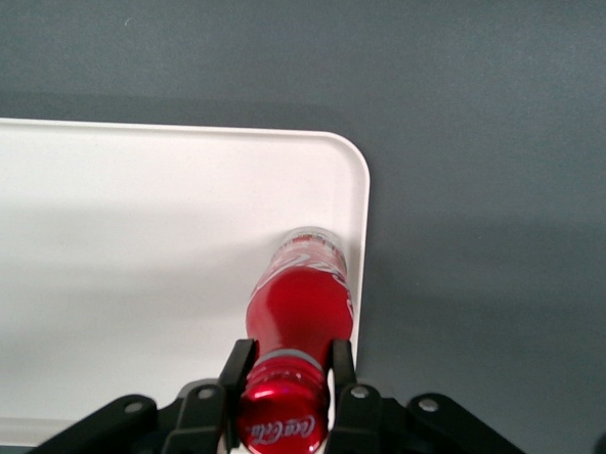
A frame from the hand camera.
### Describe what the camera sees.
A black gripper has its fingers on either side of a red Coca-Cola bottle, with the cap end toward the camera. The bottle is over the corner of a white tray with a raised rim. The tray rests on a plain dark grey surface.

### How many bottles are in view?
There is one bottle in view.

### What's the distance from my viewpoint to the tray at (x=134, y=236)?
30.2 centimeters

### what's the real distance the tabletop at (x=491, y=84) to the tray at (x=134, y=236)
28.4 centimeters

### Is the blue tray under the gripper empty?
The tray is white, not blue, and a bottle is over it between the gripper's fingers.

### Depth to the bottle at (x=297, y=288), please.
17.7 centimeters

